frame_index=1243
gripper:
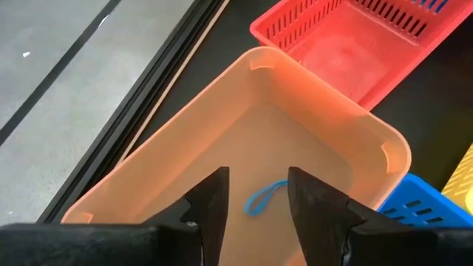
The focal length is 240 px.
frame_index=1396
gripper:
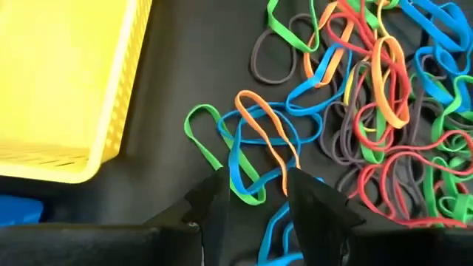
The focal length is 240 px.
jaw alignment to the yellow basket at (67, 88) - Left by 4.8in, then up by 1.2in
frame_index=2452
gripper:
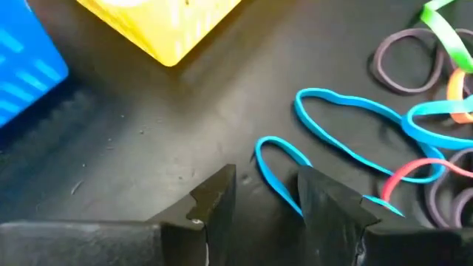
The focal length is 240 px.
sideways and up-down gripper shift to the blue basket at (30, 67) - Left by 3.6in, then up by 1.9in
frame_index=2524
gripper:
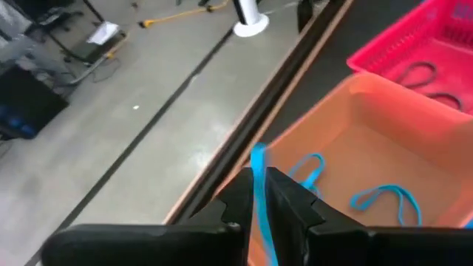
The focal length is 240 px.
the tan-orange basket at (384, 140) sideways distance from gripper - Right by 5.4in
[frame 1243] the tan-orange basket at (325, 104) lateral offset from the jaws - Right by 2.0in
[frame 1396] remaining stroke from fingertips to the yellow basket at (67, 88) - 2.3in
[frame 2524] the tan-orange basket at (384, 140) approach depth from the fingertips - 5.1in
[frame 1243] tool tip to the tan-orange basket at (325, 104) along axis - 2.8in
